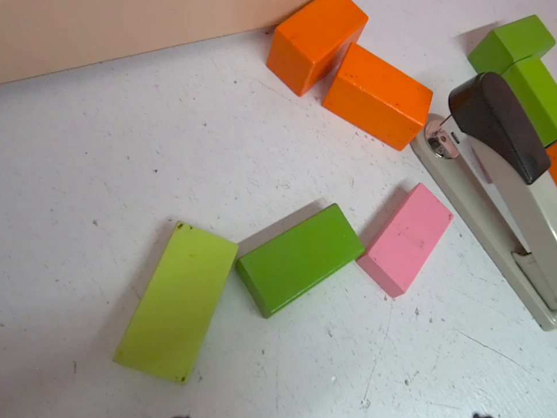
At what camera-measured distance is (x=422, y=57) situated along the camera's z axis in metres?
0.282

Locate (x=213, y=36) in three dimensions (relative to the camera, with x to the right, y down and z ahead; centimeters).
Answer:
(-3.5, -9.3, 23.3)

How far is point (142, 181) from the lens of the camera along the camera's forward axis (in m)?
0.200

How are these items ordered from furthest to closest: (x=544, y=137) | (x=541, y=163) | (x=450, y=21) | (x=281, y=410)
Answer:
(x=450, y=21) > (x=544, y=137) > (x=541, y=163) > (x=281, y=410)

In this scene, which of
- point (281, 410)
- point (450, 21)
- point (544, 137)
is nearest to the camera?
point (281, 410)

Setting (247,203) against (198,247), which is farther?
(247,203)

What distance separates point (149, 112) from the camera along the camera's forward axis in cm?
21.5

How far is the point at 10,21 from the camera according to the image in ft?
0.566

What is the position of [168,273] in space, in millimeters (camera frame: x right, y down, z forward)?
(-45, 26, 173)

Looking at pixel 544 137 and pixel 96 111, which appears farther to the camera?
pixel 544 137

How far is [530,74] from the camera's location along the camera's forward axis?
0.863ft

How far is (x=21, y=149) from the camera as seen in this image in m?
0.194

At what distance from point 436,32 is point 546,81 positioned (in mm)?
89

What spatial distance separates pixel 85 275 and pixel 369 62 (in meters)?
0.180

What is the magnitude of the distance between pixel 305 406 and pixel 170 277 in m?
0.082

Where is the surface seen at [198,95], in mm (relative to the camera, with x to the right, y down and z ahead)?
(-43, -59, 225)

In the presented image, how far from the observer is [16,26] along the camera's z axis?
0.176 m

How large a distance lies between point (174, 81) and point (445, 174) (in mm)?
169

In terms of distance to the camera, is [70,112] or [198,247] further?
[70,112]

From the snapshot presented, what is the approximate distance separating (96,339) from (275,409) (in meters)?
0.081

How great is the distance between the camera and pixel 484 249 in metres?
0.232

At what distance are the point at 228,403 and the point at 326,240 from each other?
82mm

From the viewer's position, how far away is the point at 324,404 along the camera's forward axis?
0.588ft
